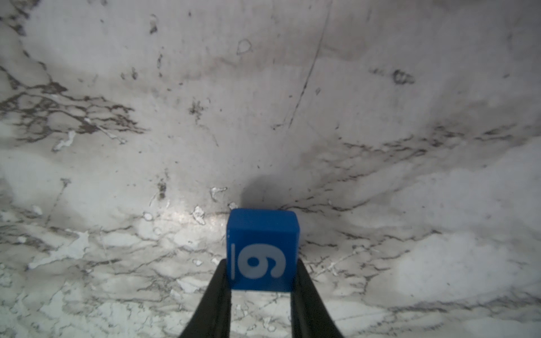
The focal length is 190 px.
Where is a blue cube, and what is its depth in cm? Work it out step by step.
Position in the image: (262, 231)
Opposite edges: (227, 248), (297, 251)
Size in the image = sqrt((297 - 227)**2 + (251 - 248)**2) = 70 px
Real size ~ 2.9 cm
Depth = focal length * real size / size in the image = 190 * 2.9 / 70 = 7.9 cm
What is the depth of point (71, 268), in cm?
11.0
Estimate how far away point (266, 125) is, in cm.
8.3
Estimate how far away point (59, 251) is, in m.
0.107
